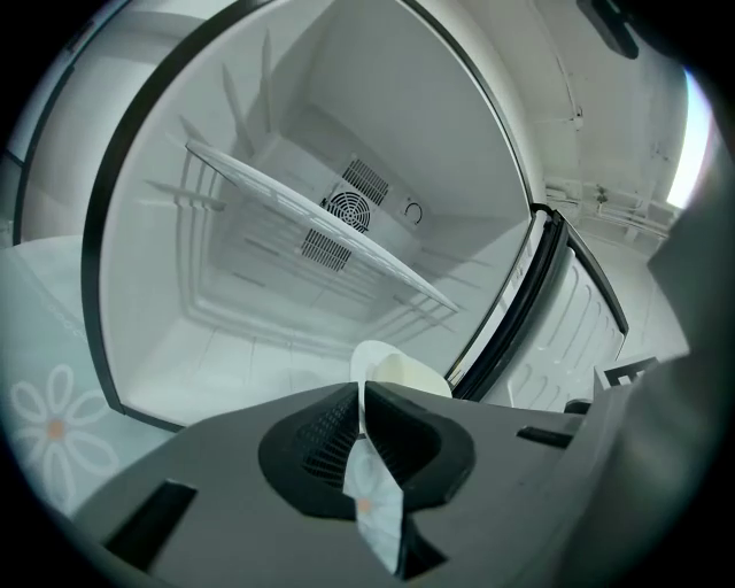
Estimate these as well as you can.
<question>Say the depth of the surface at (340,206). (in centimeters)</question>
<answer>27.7</answer>
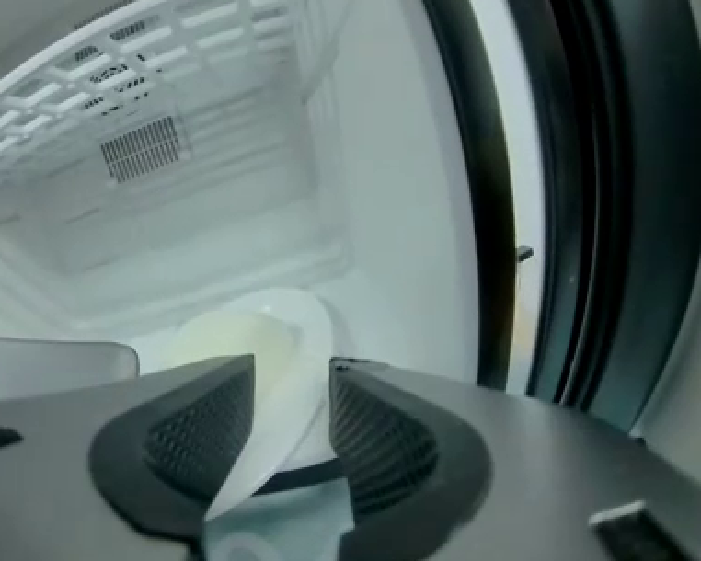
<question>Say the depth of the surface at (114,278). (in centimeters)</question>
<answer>25.0</answer>
